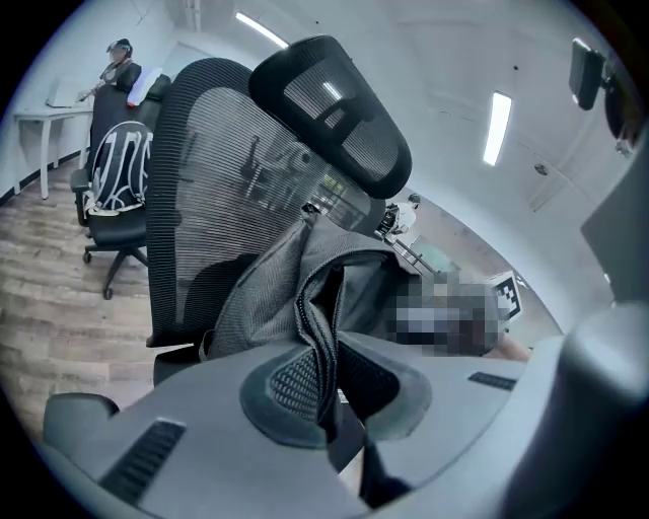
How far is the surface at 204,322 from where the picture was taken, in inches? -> ~9.6 in
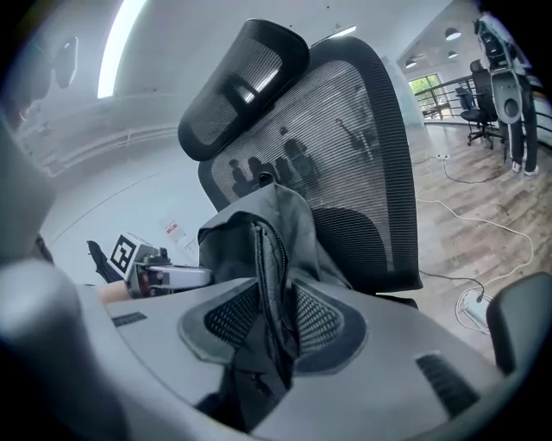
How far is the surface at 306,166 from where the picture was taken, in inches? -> ~9.0 in
